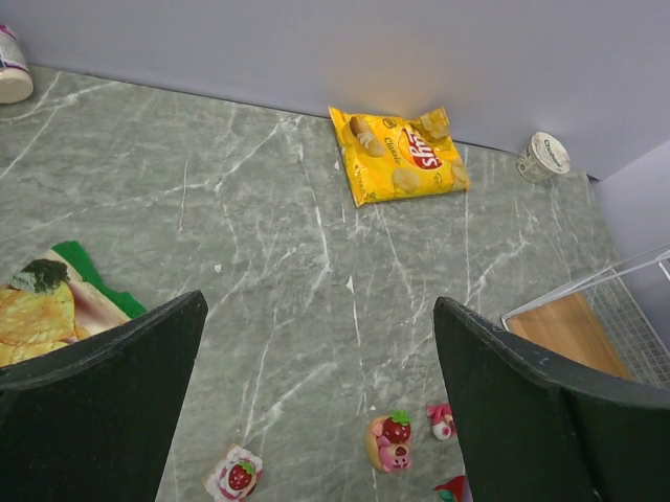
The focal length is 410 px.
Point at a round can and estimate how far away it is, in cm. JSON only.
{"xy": [545, 159], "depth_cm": 76.7}
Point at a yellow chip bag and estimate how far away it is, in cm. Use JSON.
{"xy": [399, 157], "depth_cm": 66.0}
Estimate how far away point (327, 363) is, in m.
0.51
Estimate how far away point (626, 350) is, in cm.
71.1
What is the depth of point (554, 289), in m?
0.71
